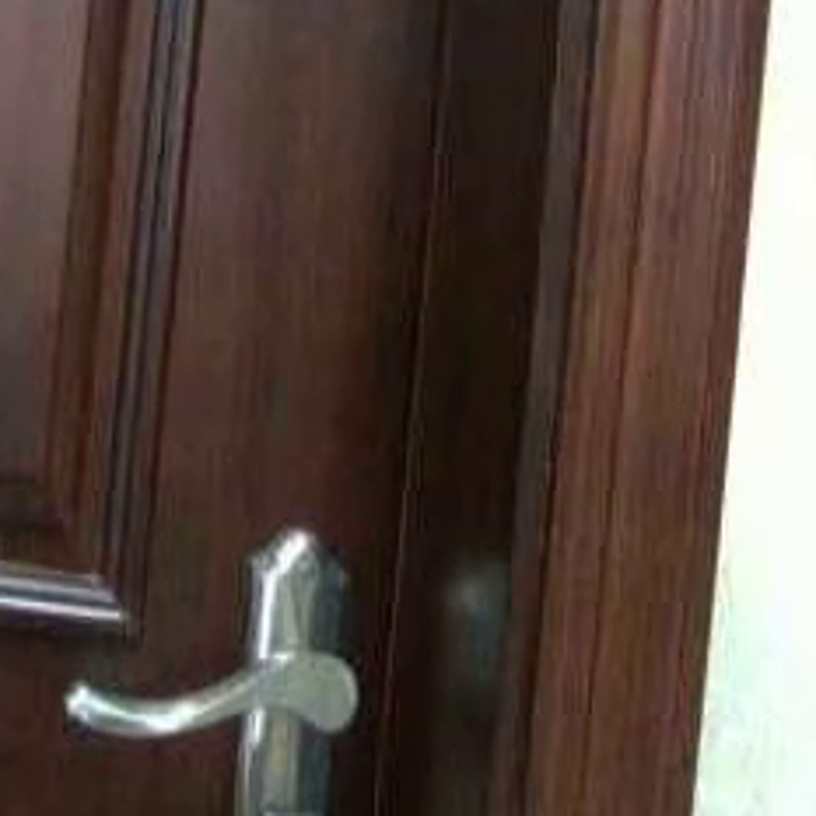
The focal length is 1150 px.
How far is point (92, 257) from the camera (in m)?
0.48
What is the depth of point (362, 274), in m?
0.51
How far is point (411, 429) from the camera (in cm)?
50.9
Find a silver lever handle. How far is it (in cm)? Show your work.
Pixel: (306, 684)
Edges: (67, 701), (354, 690)
Size in the image = sqrt((354 - 67)^2 + (701 - 690)^2) = 287 px
True size: about 11.5 cm
Depth = focal length * true size / size in the image = 1150 * 11.5 / 287 = 46.1 cm
